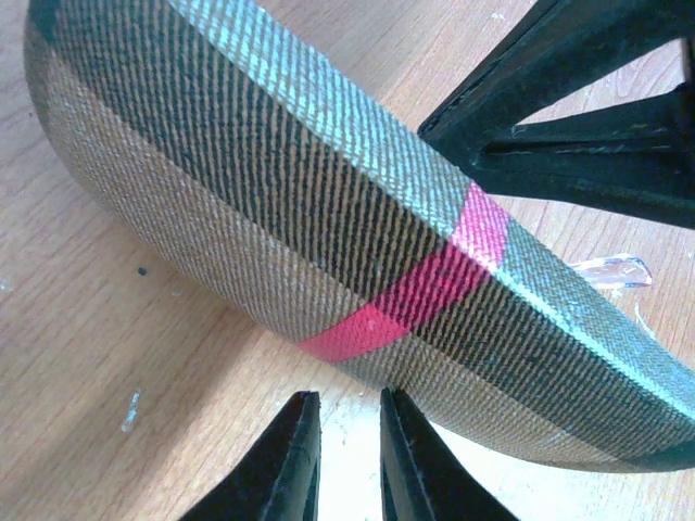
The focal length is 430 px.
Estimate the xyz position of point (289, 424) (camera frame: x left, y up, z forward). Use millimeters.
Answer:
(10, -29, 75)

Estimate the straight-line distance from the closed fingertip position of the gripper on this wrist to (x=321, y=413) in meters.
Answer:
0.04

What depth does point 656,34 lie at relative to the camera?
0.214 ft

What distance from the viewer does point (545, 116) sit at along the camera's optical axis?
8.06 inches

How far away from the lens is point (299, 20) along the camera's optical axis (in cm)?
15.3

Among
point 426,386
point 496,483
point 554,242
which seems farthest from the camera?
point 554,242

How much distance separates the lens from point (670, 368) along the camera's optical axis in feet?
0.23

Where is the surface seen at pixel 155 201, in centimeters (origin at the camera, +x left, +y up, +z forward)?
(3.2, 1.0, 7.2)

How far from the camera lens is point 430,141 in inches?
4.27

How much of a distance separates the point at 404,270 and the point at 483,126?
5.2 cm

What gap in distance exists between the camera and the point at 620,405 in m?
0.07

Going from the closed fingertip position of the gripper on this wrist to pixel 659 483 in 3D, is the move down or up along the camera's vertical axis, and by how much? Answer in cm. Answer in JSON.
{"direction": "down", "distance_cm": 6.9}

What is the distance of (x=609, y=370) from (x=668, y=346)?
0.654ft

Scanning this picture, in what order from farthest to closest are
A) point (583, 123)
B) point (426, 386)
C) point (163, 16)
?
point (583, 123), point (426, 386), point (163, 16)

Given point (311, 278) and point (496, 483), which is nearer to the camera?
point (311, 278)

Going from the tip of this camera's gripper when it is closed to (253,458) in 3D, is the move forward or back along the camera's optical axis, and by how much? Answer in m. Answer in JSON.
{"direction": "back", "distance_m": 0.031}

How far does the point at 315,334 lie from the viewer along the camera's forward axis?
0.273 ft

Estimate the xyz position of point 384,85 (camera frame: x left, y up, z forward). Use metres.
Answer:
(-0.016, 0.069, 0.165)

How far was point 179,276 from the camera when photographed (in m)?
0.12

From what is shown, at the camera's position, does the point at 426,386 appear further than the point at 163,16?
Yes

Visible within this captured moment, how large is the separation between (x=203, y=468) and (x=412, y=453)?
0.251 ft

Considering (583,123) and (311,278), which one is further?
(583,123)

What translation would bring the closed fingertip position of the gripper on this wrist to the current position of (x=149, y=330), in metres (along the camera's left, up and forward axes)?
(0.055, 0.016, 0.021)

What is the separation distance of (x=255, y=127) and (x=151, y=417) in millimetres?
92

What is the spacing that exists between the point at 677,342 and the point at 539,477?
120 millimetres

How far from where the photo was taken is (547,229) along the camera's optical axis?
0.629 ft

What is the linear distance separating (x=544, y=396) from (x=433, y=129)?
0.07m
